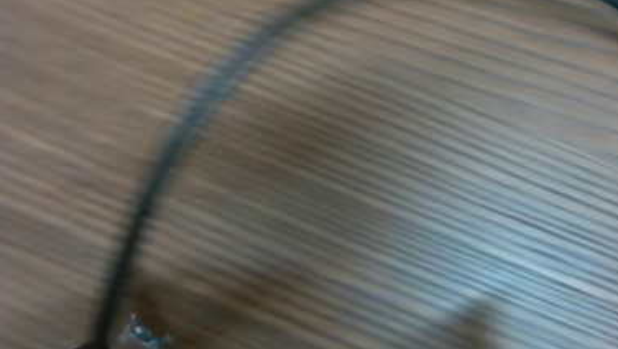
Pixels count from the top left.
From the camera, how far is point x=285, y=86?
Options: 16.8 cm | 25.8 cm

16.8 cm

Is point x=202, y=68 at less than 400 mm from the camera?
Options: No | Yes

Yes

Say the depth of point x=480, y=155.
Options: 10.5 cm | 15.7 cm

15.7 cm

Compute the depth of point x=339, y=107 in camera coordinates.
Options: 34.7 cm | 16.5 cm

16.5 cm

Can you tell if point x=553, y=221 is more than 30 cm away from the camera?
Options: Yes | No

No

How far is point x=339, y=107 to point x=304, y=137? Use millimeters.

14 mm.

